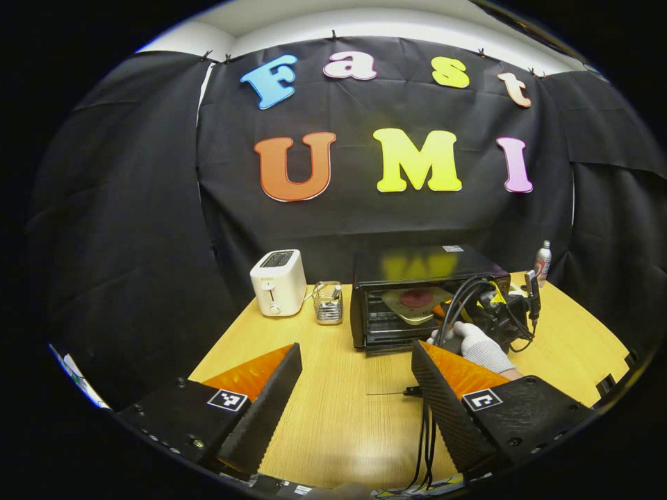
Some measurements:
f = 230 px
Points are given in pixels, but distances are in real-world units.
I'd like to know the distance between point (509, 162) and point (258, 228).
I'd say 40.7 in.
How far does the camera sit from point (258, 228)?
Depth: 31.2 in.
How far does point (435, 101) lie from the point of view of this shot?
The camera is 24.3 in from point (435, 101).
